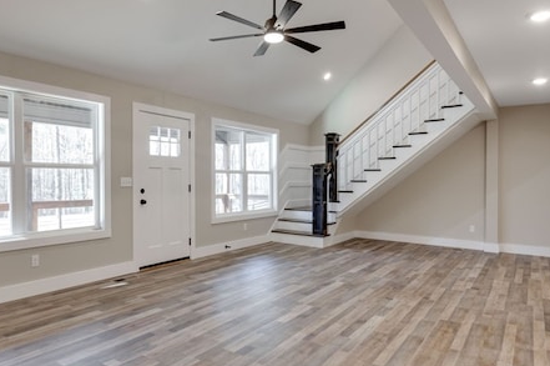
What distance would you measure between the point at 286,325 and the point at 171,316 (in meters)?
1.03

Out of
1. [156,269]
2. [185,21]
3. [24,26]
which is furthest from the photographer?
[156,269]

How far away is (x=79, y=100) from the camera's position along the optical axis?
14.5ft

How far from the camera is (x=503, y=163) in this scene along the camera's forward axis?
272 inches

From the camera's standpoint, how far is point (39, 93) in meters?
4.03

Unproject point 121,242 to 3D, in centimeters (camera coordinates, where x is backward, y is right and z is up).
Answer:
(-485, -199, -77)

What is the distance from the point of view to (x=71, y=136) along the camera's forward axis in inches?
176

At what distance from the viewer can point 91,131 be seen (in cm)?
465

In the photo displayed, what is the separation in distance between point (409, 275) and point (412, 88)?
127 inches

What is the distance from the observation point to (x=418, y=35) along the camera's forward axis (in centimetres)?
303

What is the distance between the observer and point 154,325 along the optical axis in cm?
322

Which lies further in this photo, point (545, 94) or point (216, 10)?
point (545, 94)

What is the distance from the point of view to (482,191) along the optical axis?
707 cm

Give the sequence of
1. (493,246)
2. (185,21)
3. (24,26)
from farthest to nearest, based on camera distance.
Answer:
(493,246) > (185,21) > (24,26)

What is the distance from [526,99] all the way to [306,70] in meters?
3.41

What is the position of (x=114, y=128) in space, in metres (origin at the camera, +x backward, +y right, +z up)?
(-4.77, -2.05, 0.70)

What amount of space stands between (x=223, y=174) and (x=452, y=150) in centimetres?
414

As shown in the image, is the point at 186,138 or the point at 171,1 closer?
the point at 171,1

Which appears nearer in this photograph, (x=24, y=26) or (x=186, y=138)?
(x=24, y=26)

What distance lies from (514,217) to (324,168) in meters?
3.25

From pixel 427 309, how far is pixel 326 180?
10.8 feet

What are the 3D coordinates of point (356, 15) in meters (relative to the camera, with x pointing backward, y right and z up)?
(-6.11, 1.22, 2.57)

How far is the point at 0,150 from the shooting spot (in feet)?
12.5
